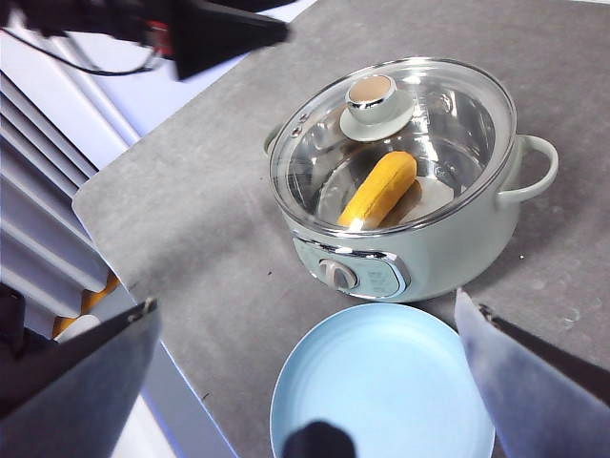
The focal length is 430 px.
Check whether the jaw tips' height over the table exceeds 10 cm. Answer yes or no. yes
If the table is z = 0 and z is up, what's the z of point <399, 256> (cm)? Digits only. 10
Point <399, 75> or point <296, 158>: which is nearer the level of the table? point <296, 158>
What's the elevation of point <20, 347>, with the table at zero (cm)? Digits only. 16
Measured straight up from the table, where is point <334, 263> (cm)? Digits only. 10
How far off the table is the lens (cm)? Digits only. 41
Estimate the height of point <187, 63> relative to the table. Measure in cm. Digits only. 29
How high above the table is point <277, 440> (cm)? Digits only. 2
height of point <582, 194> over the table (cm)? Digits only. 0
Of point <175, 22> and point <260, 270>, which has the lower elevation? point <260, 270>
